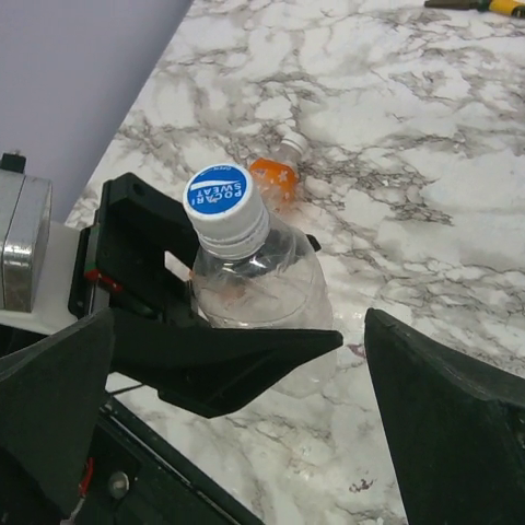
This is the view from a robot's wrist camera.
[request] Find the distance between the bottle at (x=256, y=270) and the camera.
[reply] 7.3 inches.
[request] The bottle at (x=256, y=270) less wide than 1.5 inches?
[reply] Nope.
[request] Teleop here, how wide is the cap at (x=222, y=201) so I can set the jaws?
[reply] 1.1 inches.
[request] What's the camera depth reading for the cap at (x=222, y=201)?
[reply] 6.4 inches.
